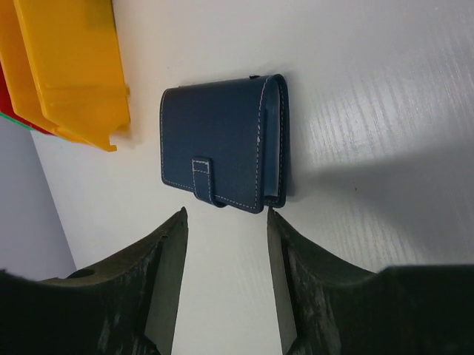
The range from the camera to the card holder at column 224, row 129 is 174 millimetres.
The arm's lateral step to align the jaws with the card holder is 2 millimetres left.
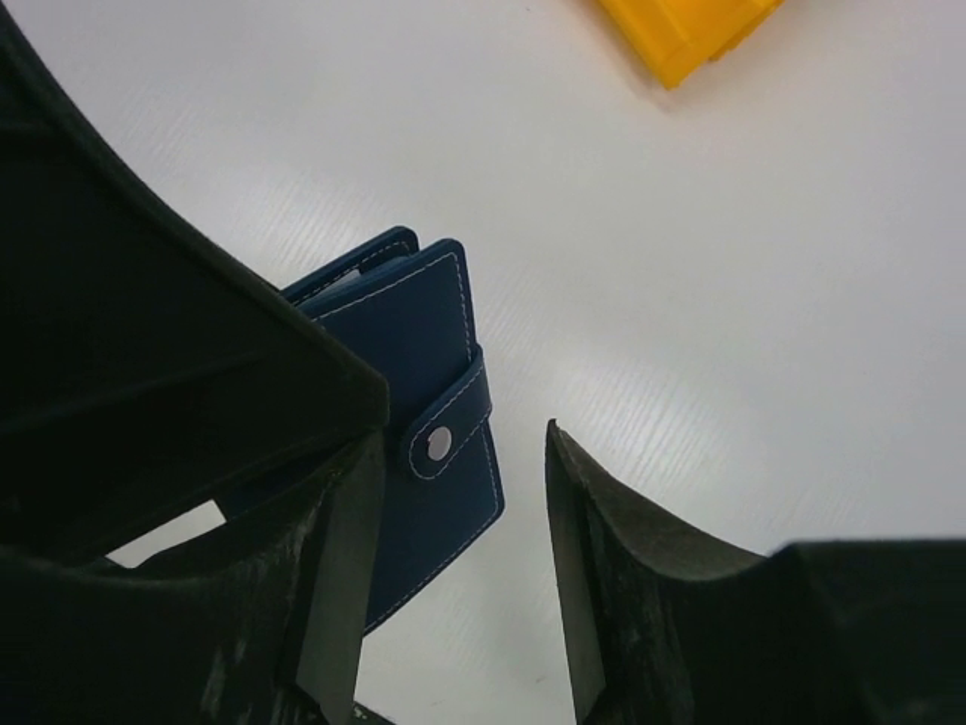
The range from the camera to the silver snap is 164 millimetres.
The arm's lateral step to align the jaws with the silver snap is 6 millimetres left.
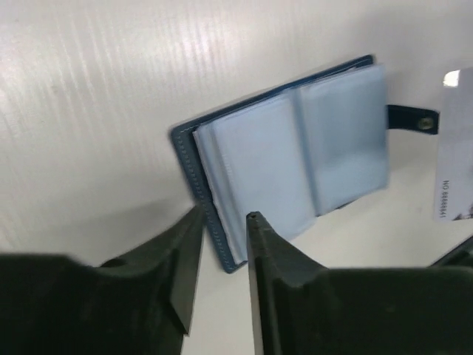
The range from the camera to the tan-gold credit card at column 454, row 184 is 151 millimetres.
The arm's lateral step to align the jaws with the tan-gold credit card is 120 millimetres right.
